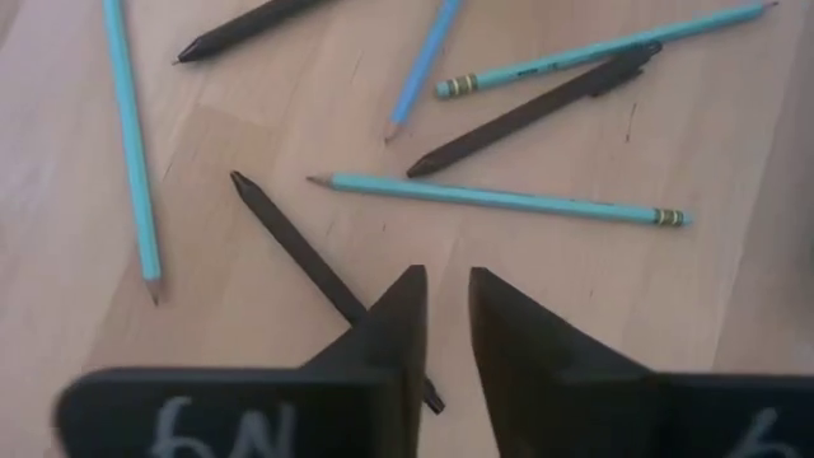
how far away is the black pen at 620,69 from the camera in this shot Answer: around 209 millimetres
Can you confirm the black pen at 620,69 lies to the right of the end effector? Write 1 for yes and 0 for no. Answer: 1
Under 70 millimetres from my fingertips to the pencil at 344,182? Write 1 for yes and 0 for no. Answer: 0
Which one, up or down in the camera frame, makes the tool point straight at the black pen at 620,69? Answer: up
